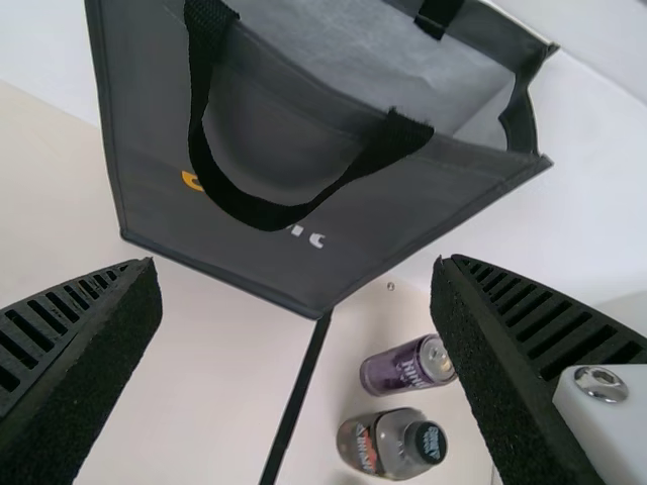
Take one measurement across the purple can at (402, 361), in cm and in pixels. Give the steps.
Actual size ≈ 5.1 cm
Edge pixels: (396, 346), (413, 389)
Apparent size = √((413 - 396)² + (389 - 346)²) = 46 px
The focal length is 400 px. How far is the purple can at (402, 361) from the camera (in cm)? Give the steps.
Distance = focal length × actual size / apparent size = 400 × 5.1 / 46 = 44.3 cm
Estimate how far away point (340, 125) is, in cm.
21.6
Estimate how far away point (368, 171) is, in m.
0.230
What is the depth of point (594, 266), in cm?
48.9
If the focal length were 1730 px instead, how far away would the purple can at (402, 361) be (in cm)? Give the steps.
Distance = focal length × actual size / apparent size = 1730 × 5.1 / 46 = 191.8 cm
